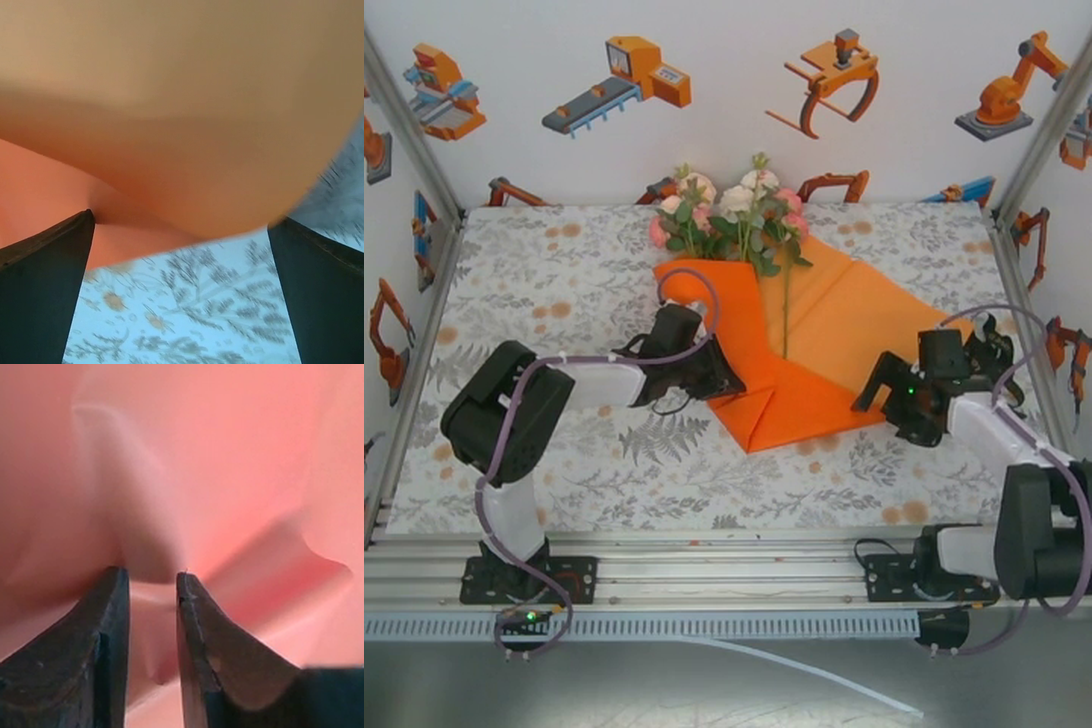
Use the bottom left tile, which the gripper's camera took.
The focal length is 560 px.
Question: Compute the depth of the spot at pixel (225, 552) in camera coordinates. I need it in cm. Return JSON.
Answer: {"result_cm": 18.5}

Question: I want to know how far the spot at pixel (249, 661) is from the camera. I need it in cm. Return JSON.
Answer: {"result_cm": 8.7}

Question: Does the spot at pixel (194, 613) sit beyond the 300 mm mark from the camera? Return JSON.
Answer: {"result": false}

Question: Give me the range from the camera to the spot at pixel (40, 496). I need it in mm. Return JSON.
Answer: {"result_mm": 129}

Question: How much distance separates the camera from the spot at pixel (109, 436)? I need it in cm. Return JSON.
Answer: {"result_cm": 13.6}

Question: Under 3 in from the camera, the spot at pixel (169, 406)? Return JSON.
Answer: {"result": false}

